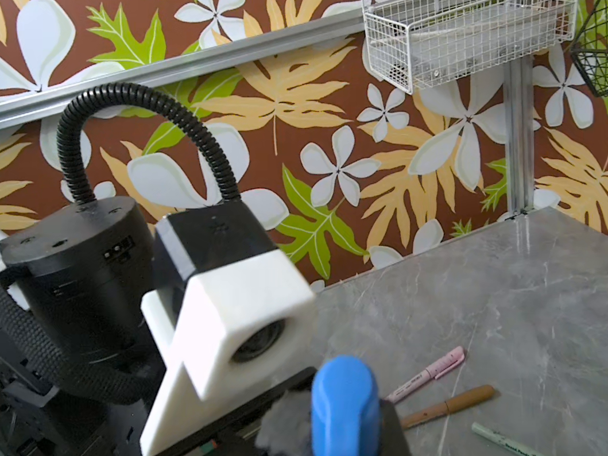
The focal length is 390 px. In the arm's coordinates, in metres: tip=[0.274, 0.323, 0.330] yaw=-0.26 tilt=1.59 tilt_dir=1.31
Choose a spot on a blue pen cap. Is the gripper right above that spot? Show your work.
Blue pen cap: at (346, 390)
Going straight down, the gripper lands: below the image
Gap right in the image ≈ 0.008 m
Gap up in the image ≈ -0.011 m, after correcting for the viewing angle (in raw pixels, the point is above the landing spot)
Image right, in the arm's axes = (cos(yaw), sin(yaw)) = (cos(-0.26), sin(-0.26)) = (0.966, -0.257)
Image up, in the arm's axes = (-sin(yaw), cos(yaw)) = (0.257, 0.966)
Move = gap right × image right + gap up × image up = 0.008 × (0.966, -0.257) + (-0.011) × (0.257, 0.966) = (0.005, -0.013) m
New position = tip + move = (0.274, 0.323) + (0.005, -0.013) = (0.279, 0.310) m
Length of the move = √(0.005² + (-0.013)²) = 0.014 m
Lined up (within 0.02 m)? 0.014 < 0.02, so yes
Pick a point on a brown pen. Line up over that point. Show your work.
Brown pen: at (476, 395)
Going straight down, the gripper lands: below the image
Gap right in the image ≈ 0.102 m
Gap up in the image ≈ 0.254 m
Image right, in the arm's axes = (cos(yaw), sin(yaw)) = (cos(-0.26), sin(-0.26)) = (0.966, -0.257)
Image up, in the arm's axes = (-sin(yaw), cos(yaw)) = (0.257, 0.966)
Move = gap right × image right + gap up × image up = 0.102 × (0.966, -0.257) + 0.254 × (0.257, 0.966) = (0.164, 0.219) m
New position = tip + move = (0.274, 0.323) + (0.164, 0.219) = (0.438, 0.542) m
Length of the move = √(0.164² + 0.219²) = 0.274 m
Lined up before moving (within 0.02 m)? 0.274 ≥ 0.02, so no
